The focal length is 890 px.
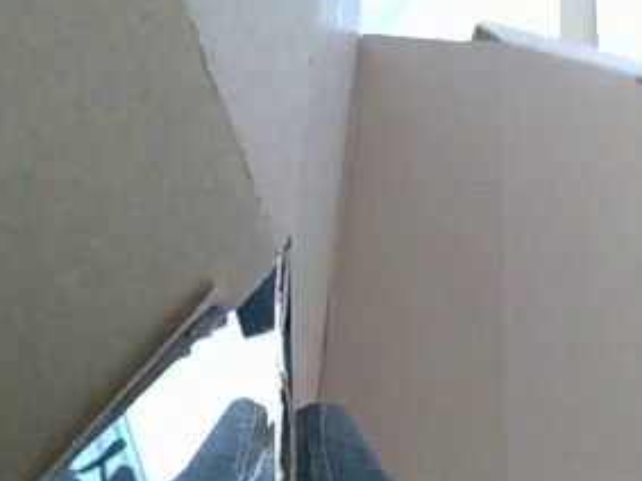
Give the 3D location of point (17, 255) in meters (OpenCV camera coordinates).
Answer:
(-0.035, 0.002, 0.102)

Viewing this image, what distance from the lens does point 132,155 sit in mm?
110

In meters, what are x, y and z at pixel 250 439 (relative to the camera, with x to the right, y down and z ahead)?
(-0.009, 0.025, 0.112)

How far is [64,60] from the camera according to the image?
0.10 meters

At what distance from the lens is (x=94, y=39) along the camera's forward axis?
0.326 feet

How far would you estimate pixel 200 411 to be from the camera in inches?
32.34

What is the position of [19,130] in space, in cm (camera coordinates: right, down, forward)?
(-3.2, -1.2, 9.6)

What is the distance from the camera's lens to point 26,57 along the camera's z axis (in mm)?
93

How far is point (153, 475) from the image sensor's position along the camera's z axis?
2.717 ft

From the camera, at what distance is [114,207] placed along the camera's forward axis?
0.11 metres

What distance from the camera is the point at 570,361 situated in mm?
281

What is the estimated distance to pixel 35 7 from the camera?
0.303 feet
